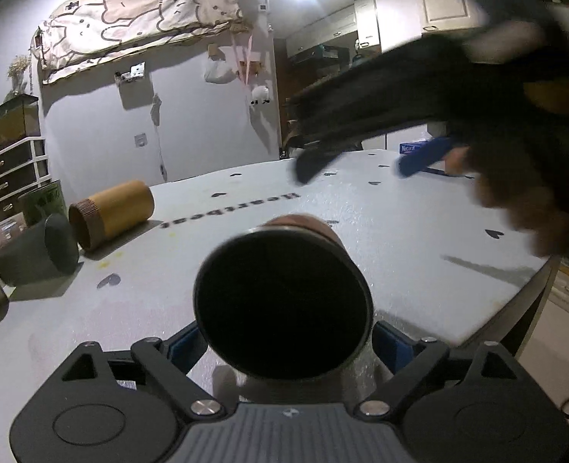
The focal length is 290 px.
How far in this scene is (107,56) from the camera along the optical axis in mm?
911

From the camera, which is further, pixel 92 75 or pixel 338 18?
pixel 338 18

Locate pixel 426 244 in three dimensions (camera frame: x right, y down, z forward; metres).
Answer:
(0.149, 0.012, 0.275)

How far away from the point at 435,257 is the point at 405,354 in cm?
18.1

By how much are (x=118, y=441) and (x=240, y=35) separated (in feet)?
4.913

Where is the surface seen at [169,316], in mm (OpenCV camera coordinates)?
(-90, 65, 204)

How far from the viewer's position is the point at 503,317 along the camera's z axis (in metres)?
0.175

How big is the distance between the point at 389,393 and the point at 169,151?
1365 mm

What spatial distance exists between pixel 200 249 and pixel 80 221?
0.194 m

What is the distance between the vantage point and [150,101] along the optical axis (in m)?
1.112

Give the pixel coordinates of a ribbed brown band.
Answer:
[91,223]

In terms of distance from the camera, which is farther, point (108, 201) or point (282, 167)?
point (282, 167)

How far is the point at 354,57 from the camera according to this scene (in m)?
2.795

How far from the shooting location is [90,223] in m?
0.314

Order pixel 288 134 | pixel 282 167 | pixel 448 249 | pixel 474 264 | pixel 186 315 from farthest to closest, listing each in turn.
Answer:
pixel 288 134 > pixel 282 167 > pixel 448 249 > pixel 474 264 > pixel 186 315

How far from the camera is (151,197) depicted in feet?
1.340

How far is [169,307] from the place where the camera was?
214 mm

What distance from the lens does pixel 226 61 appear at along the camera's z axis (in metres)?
1.181
